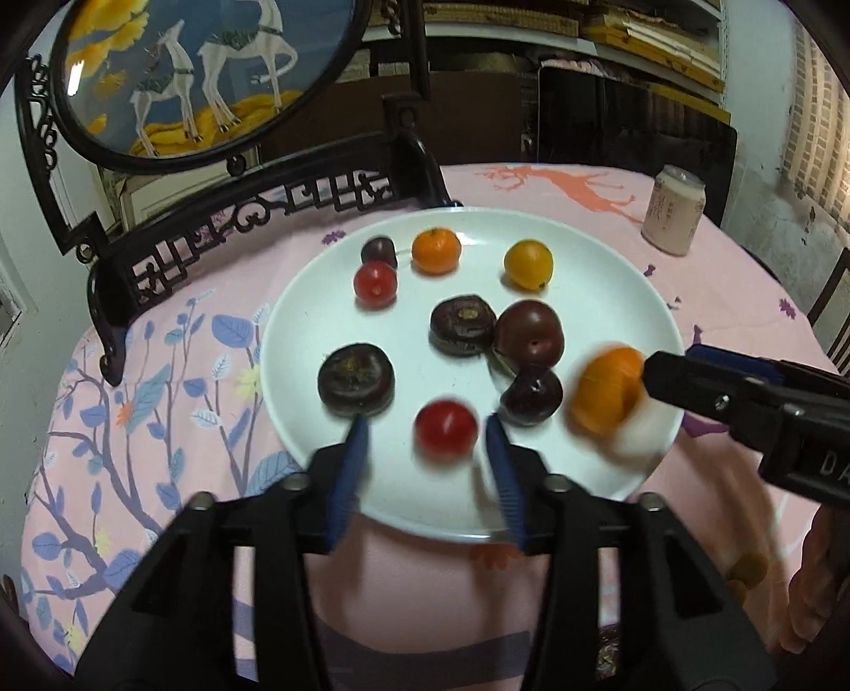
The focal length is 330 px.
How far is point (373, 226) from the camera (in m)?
0.256
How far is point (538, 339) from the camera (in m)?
0.158
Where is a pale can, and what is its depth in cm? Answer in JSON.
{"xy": [677, 202], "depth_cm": 23.9}
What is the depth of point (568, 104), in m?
1.908
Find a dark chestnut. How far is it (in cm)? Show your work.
Pixel: (355, 377)
Edges: (317, 379), (394, 379)
Size in pixels = 394 - 317 = 77 px
Real size ≈ 3.9 cm
Distance from the camera = focal length * real size / size in pixels = 330 * 3.9 / 77 = 16.7 cm
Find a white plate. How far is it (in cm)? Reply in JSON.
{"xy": [603, 301], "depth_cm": 21.3}
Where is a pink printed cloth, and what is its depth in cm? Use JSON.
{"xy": [411, 613], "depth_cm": 10.3}
